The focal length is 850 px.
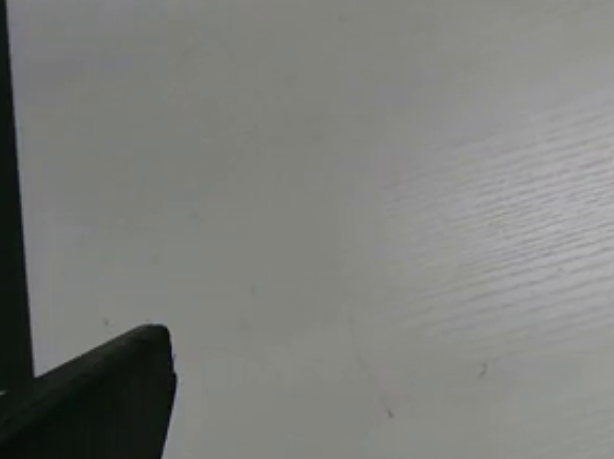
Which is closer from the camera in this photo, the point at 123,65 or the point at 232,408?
the point at 232,408

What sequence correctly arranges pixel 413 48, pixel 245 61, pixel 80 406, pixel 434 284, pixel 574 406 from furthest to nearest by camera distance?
pixel 245 61 → pixel 413 48 → pixel 434 284 → pixel 574 406 → pixel 80 406

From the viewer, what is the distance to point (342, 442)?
1.017 feet

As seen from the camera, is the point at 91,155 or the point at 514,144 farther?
the point at 91,155

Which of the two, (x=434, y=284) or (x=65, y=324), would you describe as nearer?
(x=434, y=284)

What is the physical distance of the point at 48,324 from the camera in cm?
36.8

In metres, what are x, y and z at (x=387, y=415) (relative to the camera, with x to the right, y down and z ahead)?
(0.029, 0.067, 0.306)

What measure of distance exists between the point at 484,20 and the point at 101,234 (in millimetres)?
179

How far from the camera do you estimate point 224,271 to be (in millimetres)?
343

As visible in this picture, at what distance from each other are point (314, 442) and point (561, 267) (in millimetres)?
111

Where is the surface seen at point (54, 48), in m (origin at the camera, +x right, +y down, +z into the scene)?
(-0.111, -0.081, 0.400)

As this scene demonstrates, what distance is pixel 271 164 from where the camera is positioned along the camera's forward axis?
0.346 m

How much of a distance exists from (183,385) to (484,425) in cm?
11.8

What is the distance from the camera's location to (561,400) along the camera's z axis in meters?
0.284

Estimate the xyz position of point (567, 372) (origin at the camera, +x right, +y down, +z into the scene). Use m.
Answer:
(0.090, 0.050, 0.285)

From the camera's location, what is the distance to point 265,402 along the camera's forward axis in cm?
32.5

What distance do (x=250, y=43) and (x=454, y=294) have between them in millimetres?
139

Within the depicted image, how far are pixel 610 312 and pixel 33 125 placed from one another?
0.260 m

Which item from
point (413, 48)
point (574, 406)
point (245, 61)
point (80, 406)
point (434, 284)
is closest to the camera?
point (80, 406)

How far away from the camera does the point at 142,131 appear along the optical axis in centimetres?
37.2

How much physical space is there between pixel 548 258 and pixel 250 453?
13.2 cm

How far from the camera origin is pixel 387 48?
33.9 centimetres

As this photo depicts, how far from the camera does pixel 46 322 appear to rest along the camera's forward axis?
369 mm
